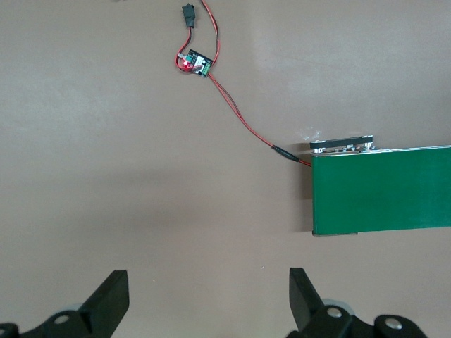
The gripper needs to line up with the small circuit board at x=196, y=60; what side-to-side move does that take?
Left by 5.0 cm.
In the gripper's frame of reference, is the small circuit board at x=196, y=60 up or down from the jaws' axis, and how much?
Up by 24.2 cm.
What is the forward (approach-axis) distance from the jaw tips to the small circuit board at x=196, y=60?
37.1 cm.
